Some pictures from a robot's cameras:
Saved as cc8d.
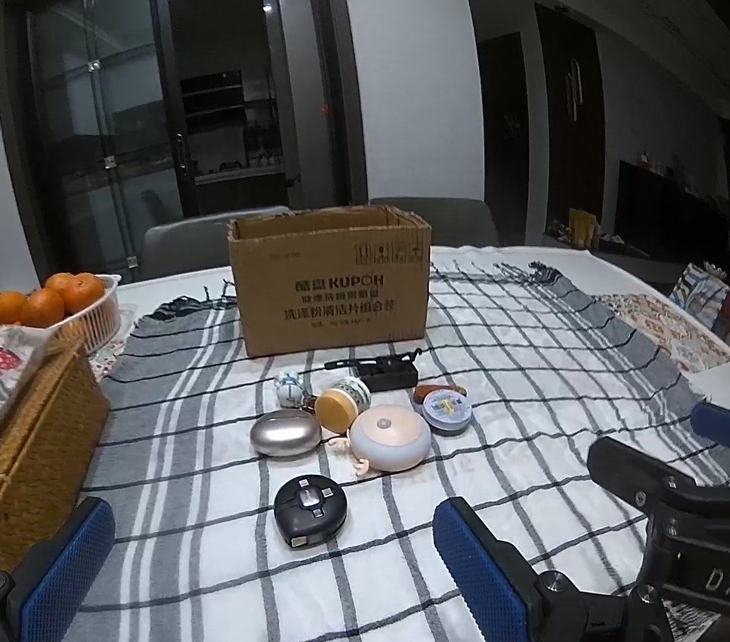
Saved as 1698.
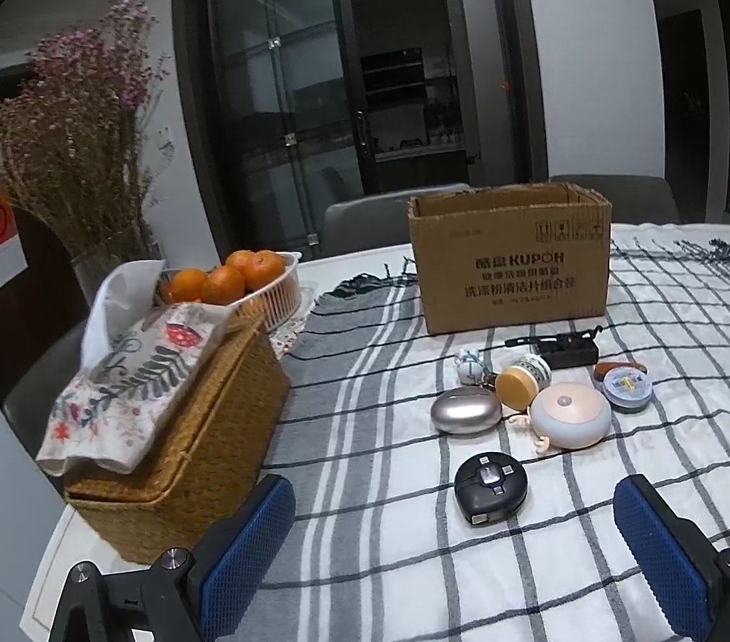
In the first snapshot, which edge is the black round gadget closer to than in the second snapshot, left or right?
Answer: left
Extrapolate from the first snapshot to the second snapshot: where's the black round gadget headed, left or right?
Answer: right
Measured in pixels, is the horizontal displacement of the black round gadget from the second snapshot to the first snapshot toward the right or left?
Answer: left
